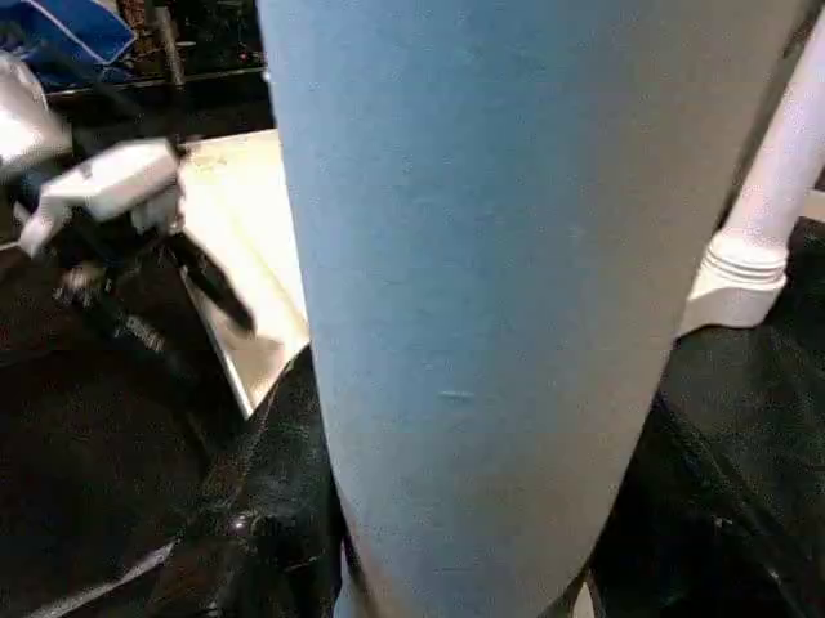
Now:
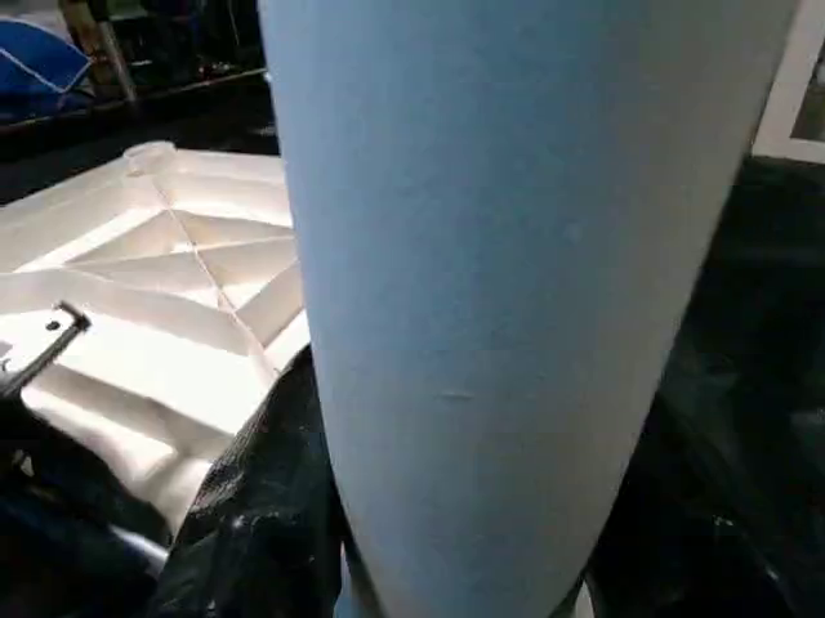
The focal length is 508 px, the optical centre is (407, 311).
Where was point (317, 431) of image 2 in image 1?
on the gripper
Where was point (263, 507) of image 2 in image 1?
on the gripper
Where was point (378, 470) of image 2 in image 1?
on the gripper
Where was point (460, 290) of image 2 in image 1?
moved
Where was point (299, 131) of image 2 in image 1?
on the gripper
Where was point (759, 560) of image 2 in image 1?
on the gripper
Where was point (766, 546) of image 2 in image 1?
on the gripper
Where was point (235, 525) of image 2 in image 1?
on the gripper
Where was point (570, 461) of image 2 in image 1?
on the gripper
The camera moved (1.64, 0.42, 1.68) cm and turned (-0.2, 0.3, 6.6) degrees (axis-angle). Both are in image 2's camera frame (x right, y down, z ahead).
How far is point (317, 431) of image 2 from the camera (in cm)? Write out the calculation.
Same point in image 1: it moves with the camera, so can't triangulate
Depth by eye ≈ 7.3 cm
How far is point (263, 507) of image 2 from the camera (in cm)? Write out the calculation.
Same point in image 1: it moves with the camera, so can't triangulate
Depth by eye ≈ 6.2 cm
